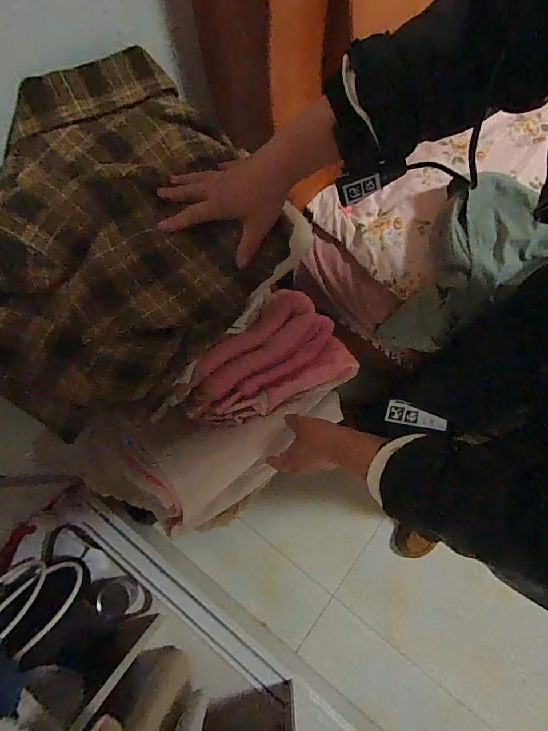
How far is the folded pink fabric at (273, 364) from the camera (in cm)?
61.1
